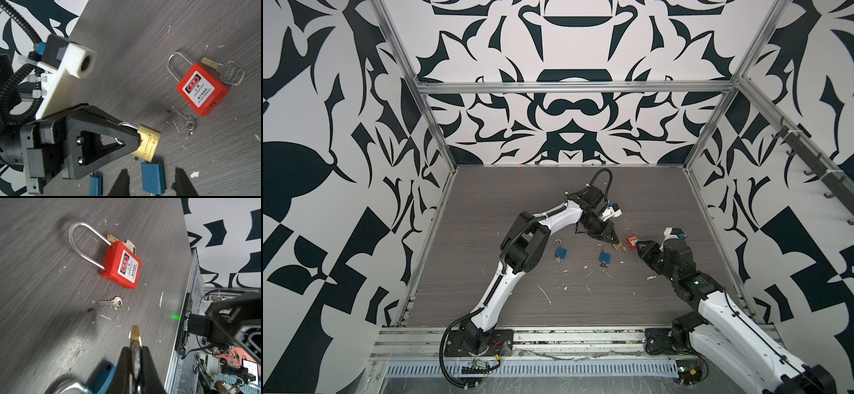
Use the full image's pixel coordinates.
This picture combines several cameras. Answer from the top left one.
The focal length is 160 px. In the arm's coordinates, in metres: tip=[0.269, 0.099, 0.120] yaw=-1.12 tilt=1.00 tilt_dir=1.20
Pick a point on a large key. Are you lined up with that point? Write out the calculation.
Large key: pixel (230, 73)
Where the gripper would land, going straight down: (150, 176)
Offset right in the picture ≈ 0.013 m
Offset up in the picture ≈ 0.078 m
Picture right, in the arm's axes = (cos(yaw), sin(yaw)) = (cos(-1.12), sin(-1.12)) = (0.436, -0.900)
Picture up, in the arm's axes = (-sin(yaw), cos(yaw)) = (0.900, 0.436)
Move = offset right * picture right + offset up * picture up = 0.013 * (0.436, -0.900) + 0.078 * (0.900, 0.436) = (0.076, 0.022) m
Target = tip + move = (0.269, 0.099) + (0.076, 0.022) = (0.345, 0.121) m
Distance to move = sqrt(0.076^2 + 0.022^2) = 0.079 m
Lined up (within 0.02 m)? 0.079 >= 0.02, so no
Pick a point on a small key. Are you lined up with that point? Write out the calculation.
Small key: pixel (188, 119)
Where the gripper would land, going straight down: (150, 176)
Offset right in the picture ≈ -0.042 m (measured in the arm's xy plane; from this camera angle, the point appears right of the landing spot)
Offset up in the picture ≈ 0.030 m
Picture right, in the arm's axes = (cos(yaw), sin(yaw)) = (cos(-1.12), sin(-1.12)) = (0.436, -0.900)
Picture up, in the arm's axes = (-sin(yaw), cos(yaw)) = (0.900, 0.436)
Move = offset right * picture right + offset up * picture up = -0.042 * (0.436, -0.900) + 0.030 * (0.900, 0.436) = (0.009, 0.051) m
Target = tip + move = (0.269, 0.099) + (0.009, 0.051) = (0.278, 0.150) m
Distance to move = sqrt(0.009^2 + 0.051^2) = 0.052 m
Lined up (within 0.02 m)? 0.052 >= 0.02, so no
